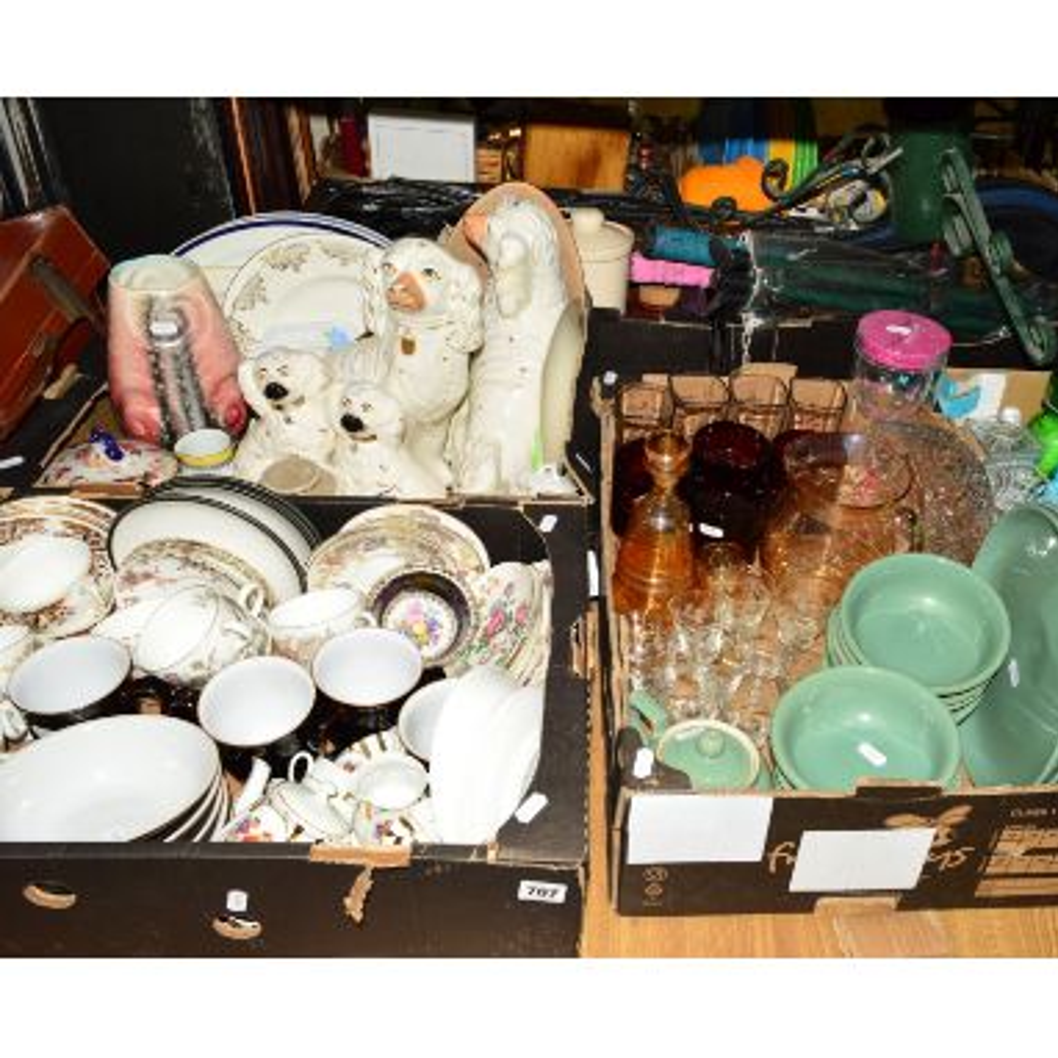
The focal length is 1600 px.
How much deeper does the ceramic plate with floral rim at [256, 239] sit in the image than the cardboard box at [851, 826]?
0.45 m
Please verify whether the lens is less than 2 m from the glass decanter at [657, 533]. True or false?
True
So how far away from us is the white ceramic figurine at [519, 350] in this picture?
1.58 m
